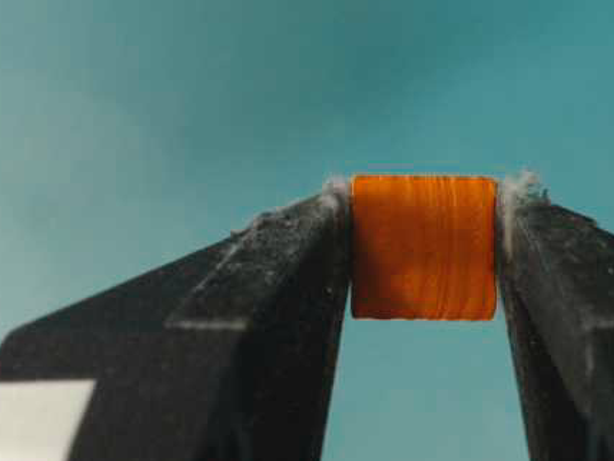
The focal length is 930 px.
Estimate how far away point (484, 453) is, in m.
0.294
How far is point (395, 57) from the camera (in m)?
0.311
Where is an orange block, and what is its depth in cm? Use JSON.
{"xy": [422, 228], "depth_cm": 14.0}
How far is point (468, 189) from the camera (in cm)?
14.0
